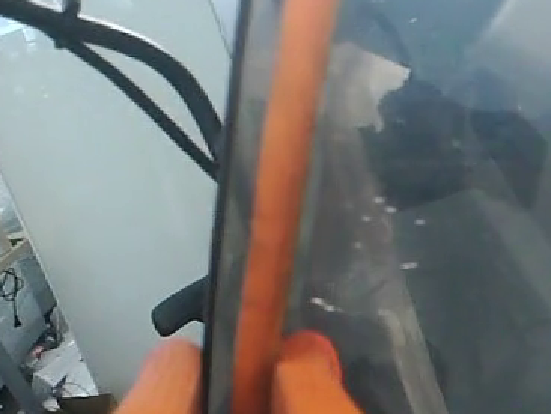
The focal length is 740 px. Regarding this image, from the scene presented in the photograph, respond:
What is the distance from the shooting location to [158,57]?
0.168m

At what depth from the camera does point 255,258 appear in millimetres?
99

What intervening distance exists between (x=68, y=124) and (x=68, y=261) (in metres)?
0.317

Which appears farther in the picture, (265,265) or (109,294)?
(109,294)

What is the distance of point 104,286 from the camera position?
165.2 centimetres

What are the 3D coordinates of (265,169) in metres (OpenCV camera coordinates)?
(-0.001, -0.005, 0.096)

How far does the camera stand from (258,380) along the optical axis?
0.104m

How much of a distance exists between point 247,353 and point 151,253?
5.036ft

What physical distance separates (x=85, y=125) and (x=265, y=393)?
1.479 m

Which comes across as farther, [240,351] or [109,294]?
[109,294]

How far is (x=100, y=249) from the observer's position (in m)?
1.618

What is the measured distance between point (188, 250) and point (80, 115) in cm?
36.8

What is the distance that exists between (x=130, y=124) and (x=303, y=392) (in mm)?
1462

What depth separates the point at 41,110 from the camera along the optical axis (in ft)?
4.941

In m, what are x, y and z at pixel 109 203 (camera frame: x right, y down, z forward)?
(-0.358, -0.006, 1.579)

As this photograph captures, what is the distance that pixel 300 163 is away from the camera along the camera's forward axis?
0.096 metres

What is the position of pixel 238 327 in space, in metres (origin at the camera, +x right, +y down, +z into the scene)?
(-0.005, 0.017, 0.102)

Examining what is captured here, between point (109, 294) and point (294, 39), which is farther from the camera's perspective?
point (109, 294)

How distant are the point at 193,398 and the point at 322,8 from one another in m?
0.052

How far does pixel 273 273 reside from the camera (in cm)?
10.0

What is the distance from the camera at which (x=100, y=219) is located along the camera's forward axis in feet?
5.222
